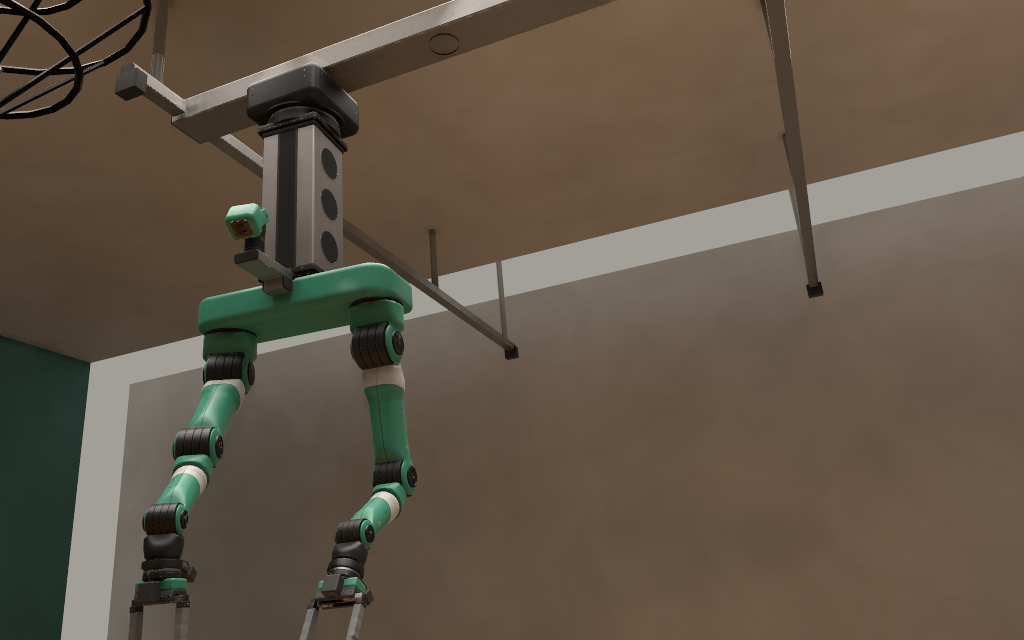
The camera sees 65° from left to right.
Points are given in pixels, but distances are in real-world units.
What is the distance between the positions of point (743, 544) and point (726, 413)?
633 mm

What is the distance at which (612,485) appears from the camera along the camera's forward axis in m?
4.136

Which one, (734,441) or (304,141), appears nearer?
(304,141)

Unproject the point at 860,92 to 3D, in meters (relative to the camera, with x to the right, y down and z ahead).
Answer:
(1.306, -0.852, 3.023)

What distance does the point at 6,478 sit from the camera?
4381 millimetres

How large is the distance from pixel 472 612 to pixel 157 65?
10.133 ft

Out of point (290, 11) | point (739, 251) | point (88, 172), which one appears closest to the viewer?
point (290, 11)

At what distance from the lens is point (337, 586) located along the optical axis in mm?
1478

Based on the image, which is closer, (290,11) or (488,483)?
(290,11)

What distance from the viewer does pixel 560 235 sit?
3.932 m

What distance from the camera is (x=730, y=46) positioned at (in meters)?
2.713

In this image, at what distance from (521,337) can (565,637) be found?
1.602 meters

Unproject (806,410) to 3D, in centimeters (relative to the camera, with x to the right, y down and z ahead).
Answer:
(142.0, 43.6, 389.1)

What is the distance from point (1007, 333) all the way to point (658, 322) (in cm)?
160.4

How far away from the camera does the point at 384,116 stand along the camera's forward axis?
2918mm

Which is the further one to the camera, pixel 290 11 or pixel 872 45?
pixel 872 45

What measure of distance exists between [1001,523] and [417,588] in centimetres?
282.3

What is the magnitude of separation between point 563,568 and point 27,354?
3.284 meters

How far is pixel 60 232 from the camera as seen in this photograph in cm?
350.6

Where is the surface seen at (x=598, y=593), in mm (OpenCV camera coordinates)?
(429, 1356, 4000)

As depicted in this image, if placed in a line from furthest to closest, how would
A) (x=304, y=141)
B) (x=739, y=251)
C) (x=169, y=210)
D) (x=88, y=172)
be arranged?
(x=739, y=251) > (x=169, y=210) > (x=88, y=172) > (x=304, y=141)

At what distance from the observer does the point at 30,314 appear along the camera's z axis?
14.074 feet

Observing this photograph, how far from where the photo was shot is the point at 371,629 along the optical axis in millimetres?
4396
